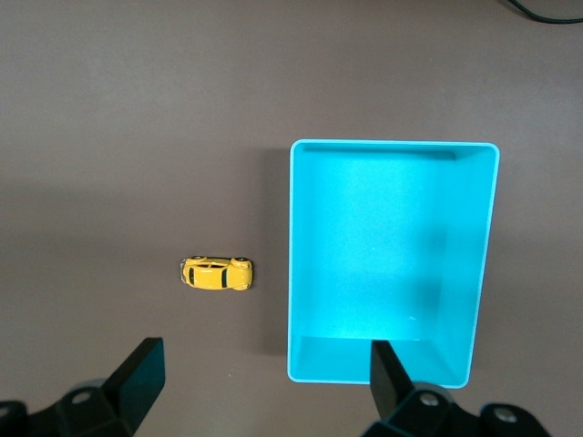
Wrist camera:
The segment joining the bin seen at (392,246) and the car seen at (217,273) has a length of 26 cm.
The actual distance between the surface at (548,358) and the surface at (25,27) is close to 93 cm.
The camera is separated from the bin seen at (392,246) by 53 cm.
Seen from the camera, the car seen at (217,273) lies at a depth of 52 cm.
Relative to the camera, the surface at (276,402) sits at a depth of 60 cm.
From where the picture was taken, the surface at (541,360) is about 56 cm away.
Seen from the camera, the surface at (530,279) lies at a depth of 53 cm.
